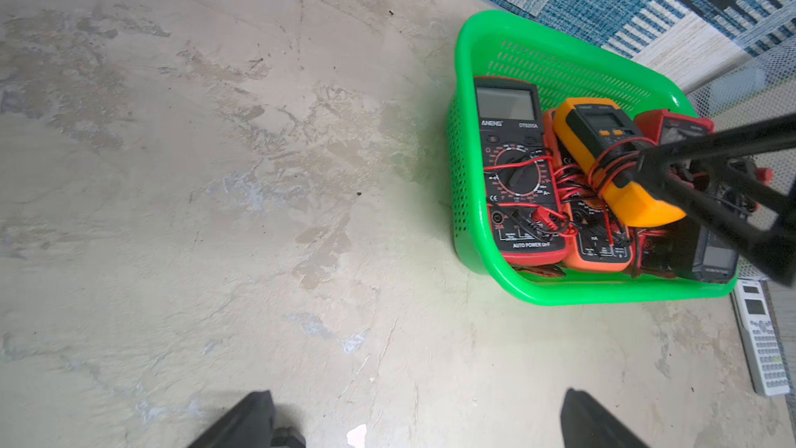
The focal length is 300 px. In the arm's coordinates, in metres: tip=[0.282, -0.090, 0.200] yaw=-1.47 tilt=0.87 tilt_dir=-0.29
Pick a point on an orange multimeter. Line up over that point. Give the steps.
Orange multimeter: pixel (595, 129)
Going straight down, the gripper lands at: (330, 364)
Gap right in the picture ≈ 0.209 m
Gap up in the picture ≈ 0.194 m
Picture right, in the arm's axes = (cos(yaw), sin(yaw)) = (cos(-1.47), sin(-1.47)) = (0.101, -0.995)
Picture up, in the arm's axes = (-sin(yaw), cos(yaw)) = (0.995, 0.101)
Move = gap right · picture right + gap up · picture up = 0.209 · (0.101, -0.995) + 0.194 · (0.995, 0.101) = (0.214, -0.188) m
Target = tip + move = (0.282, -0.090) + (0.214, -0.188) = (0.496, -0.278) m
Distance to move = √(0.214² + (-0.188)²) = 0.285 m
Lined up already (within 0.02 m)? 0.285 ≥ 0.02, so no
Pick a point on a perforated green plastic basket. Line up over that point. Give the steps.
Perforated green plastic basket: pixel (504, 45)
Going straight down, the gripper lands at: (330, 364)
Gap right in the picture ≈ 0.138 m
Gap up in the picture ≈ 0.287 m
Picture right, in the arm's axes = (cos(yaw), sin(yaw)) = (cos(-1.47), sin(-1.47)) = (0.101, -0.995)
Picture up, in the arm's axes = (-sin(yaw), cos(yaw)) = (0.995, 0.101)
Move = gap right · picture right + gap up · picture up = 0.138 · (0.101, -0.995) + 0.287 · (0.995, 0.101) = (0.300, -0.108) m
Target = tip + move = (0.282, -0.090) + (0.300, -0.108) = (0.582, -0.198) m
Distance to move = √(0.300² + (-0.108)²) = 0.319 m
Lined up already (within 0.02 m)? 0.319 ≥ 0.02, so no
